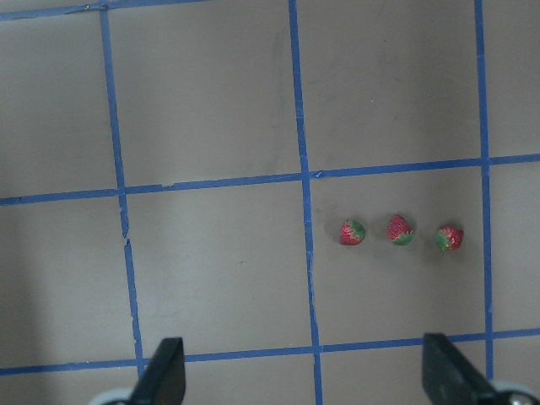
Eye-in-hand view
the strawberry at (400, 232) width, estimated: 34 millimeters.
